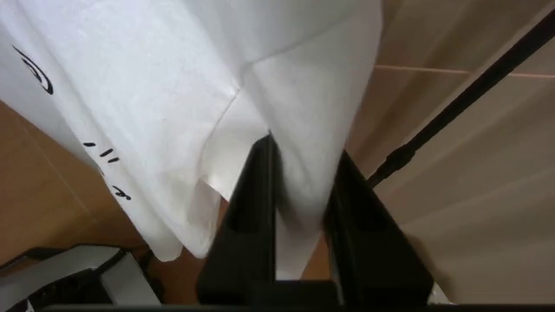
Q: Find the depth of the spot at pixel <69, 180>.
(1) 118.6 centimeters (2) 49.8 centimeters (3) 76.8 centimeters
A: 1
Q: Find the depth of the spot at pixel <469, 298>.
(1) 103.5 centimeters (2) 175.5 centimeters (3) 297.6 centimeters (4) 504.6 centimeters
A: 1
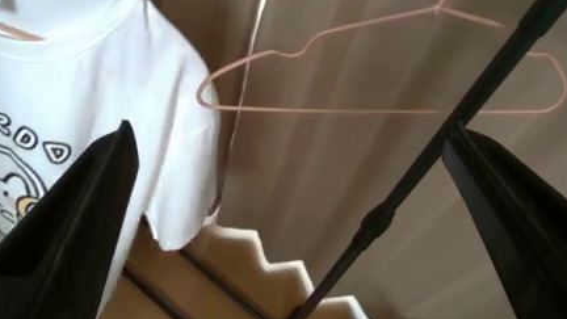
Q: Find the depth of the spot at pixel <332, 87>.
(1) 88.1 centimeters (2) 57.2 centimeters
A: 1
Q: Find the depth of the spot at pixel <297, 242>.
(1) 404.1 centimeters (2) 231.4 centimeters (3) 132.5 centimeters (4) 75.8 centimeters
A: 3
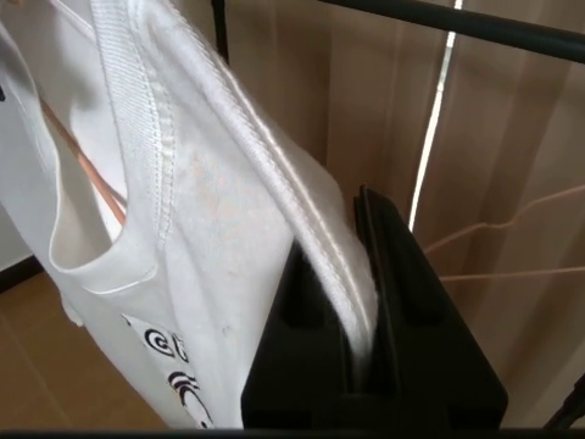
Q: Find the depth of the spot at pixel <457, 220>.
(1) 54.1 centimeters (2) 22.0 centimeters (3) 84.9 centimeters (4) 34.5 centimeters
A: 3
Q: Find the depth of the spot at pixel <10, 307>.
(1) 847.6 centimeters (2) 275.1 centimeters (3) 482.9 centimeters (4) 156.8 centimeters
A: 4
